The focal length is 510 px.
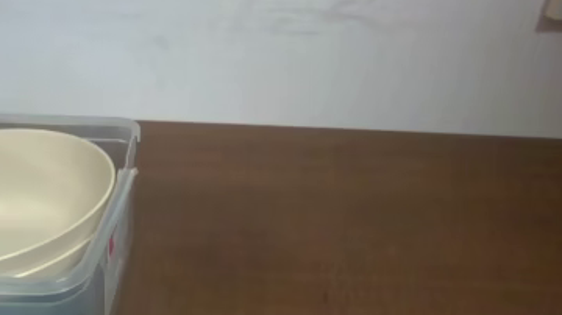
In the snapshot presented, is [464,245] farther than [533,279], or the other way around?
[464,245]

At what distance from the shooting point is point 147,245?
39.3 cm

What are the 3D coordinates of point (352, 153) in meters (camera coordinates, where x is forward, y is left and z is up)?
(0.580, -0.077, 0.003)

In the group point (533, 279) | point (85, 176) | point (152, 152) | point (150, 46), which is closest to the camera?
point (85, 176)

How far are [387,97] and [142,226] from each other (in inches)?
13.87

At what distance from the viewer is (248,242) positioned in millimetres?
411

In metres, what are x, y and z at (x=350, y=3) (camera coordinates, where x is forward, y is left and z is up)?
(0.585, -0.074, 0.168)

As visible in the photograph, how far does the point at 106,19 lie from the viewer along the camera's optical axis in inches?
22.42

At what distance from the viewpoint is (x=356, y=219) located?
1.508ft

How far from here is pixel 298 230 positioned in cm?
43.5

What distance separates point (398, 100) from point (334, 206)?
0.217 meters

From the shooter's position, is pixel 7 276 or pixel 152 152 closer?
pixel 7 276

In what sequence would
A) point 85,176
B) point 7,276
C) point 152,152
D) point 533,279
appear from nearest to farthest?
1. point 7,276
2. point 85,176
3. point 533,279
4. point 152,152

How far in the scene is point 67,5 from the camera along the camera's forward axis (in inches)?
21.99

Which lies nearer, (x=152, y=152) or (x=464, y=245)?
(x=464, y=245)

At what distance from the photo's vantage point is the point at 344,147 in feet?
1.954

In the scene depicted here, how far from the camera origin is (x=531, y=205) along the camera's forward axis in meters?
0.515

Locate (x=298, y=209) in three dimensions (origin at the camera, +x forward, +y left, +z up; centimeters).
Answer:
(46.3, -1.5, -4.8)

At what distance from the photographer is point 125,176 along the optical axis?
0.960ft

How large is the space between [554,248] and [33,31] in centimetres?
57.4

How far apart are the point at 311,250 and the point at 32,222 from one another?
217mm

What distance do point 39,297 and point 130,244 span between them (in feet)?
0.538

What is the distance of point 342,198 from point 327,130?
16.2 centimetres
